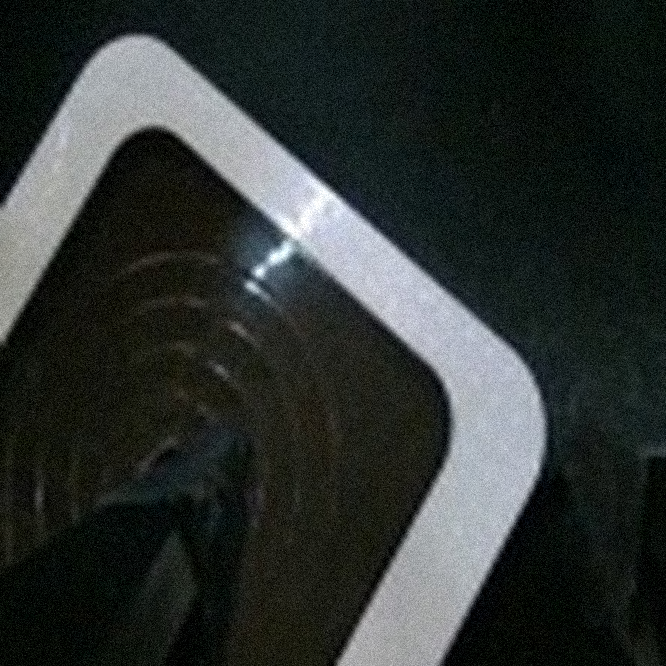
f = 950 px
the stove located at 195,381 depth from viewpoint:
10.1 inches
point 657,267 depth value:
10.6 inches
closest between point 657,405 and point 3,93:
point 657,405
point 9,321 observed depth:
10.5 inches
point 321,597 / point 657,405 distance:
4.1 inches
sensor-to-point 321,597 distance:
9.3 inches
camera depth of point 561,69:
11.4 inches
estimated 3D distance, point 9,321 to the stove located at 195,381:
2.2 inches
